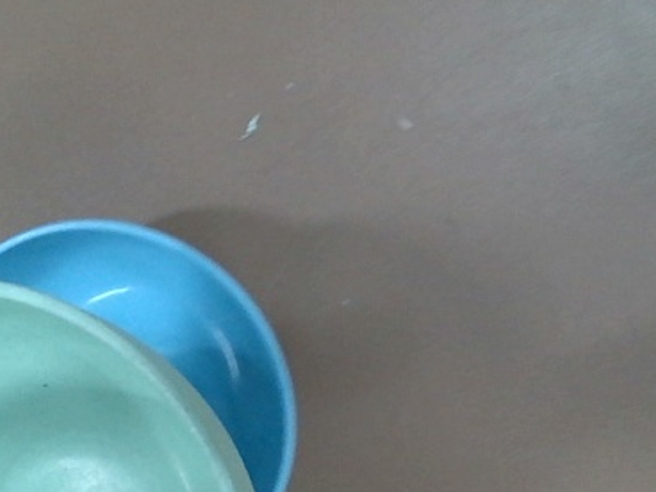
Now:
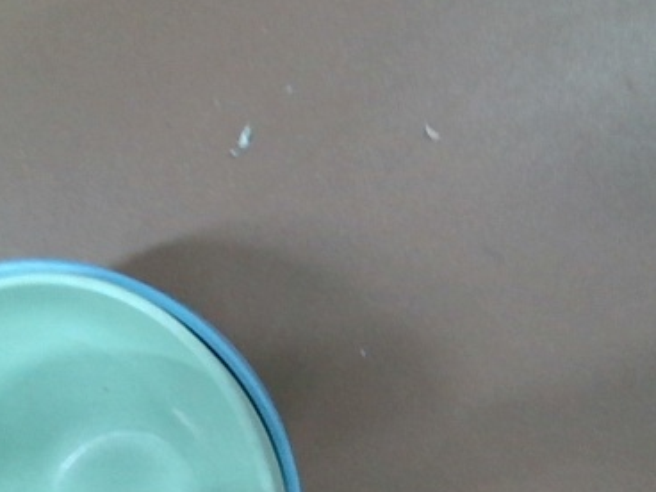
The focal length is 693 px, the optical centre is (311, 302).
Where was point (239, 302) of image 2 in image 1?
[246, 259]
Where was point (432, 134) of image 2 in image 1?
[405, 124]
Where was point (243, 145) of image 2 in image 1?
[251, 130]
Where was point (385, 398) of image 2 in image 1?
[364, 339]
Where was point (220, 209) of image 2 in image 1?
[231, 183]
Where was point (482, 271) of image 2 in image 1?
[444, 237]
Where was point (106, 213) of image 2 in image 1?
[137, 185]
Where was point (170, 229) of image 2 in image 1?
[190, 198]
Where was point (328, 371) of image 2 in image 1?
[318, 317]
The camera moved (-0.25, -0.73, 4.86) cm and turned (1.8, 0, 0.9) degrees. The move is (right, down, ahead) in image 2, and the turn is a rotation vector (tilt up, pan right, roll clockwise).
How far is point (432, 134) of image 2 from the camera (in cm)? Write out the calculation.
Same point in image 1: (405, 124)
Lens distortion: small
With the camera's turn undone = (405, 124) rotated by (-1.8, 0, -0.9) degrees = (402, 146)
Disparity in x = 402 − 432 = -30 px
Pixels from centre = 402 − 311 = 91 px
Depth = (focal length × move right − pixels from centre × move ahead) ÷ disparity = (693 × (-0.25) − 91 × 4.86) ÷ (-30) = (-173.25 − 442.26) ÷ (-30) = -615.51 ÷ (-30) = 20.5 cm
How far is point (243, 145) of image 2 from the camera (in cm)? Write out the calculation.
Same point in image 1: (251, 130)
Lens distortion: small
With the camera's turn undone = (251, 130) rotated by (-1.8, 0, -0.9) degrees = (249, 154)
Disparity in y = 154 − 145 = 9 px, too small to triangulate
Estimated depth ≈ 21.2 cm
